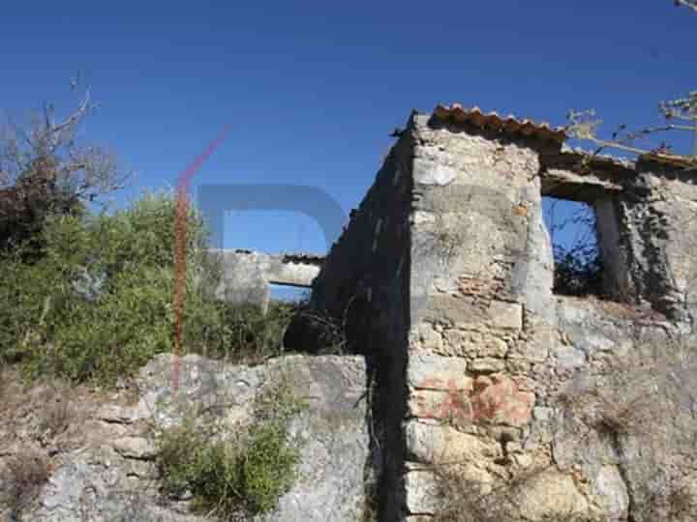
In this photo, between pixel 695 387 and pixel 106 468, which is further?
pixel 695 387

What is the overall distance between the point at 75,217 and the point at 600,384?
5758mm

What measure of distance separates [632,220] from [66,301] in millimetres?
5704

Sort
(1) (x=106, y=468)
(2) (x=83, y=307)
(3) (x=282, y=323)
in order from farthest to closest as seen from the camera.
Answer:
(3) (x=282, y=323), (2) (x=83, y=307), (1) (x=106, y=468)

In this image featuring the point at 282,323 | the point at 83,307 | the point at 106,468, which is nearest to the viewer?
the point at 106,468

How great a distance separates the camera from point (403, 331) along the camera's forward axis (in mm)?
4949

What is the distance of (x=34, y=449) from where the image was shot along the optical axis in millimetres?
4438

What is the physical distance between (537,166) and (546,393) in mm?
2157

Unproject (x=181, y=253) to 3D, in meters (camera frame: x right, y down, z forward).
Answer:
(-1.91, -0.08, 6.72)

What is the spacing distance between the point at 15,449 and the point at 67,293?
1.63 meters

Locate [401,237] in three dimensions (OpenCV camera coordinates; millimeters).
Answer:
(483, -217, 5383)

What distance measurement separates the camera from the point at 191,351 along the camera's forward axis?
535 centimetres

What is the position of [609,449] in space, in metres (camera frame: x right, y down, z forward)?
(2.22, 1.61, 5.01)

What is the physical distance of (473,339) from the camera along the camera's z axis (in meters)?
4.93

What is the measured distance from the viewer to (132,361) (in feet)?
16.3

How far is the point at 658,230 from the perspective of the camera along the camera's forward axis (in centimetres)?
595

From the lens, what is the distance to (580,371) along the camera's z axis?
5.16m

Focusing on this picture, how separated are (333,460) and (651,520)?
2.68 metres

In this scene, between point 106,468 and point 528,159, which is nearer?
point 106,468

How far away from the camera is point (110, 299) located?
5.55 m

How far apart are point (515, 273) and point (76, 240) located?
14.5 ft

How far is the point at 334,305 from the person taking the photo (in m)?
7.67

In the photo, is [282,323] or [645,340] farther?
[282,323]
